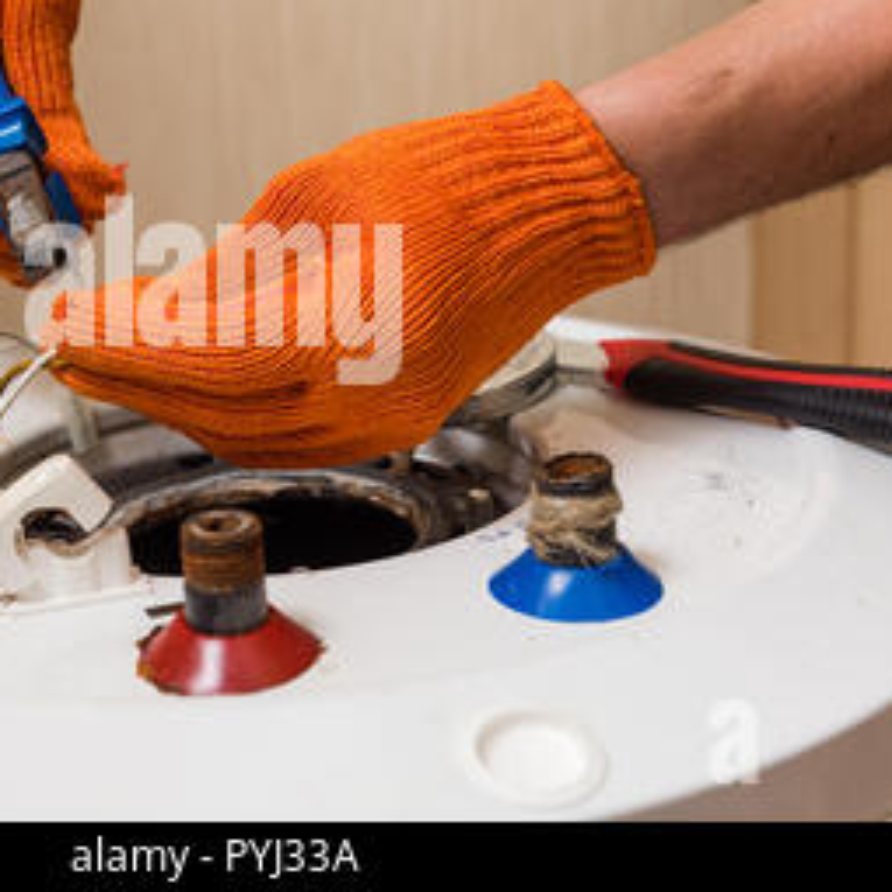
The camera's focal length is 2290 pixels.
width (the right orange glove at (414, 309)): 9 cm
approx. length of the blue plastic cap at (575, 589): 5 cm
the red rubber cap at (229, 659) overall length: 5 cm
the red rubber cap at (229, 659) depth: 63 cm
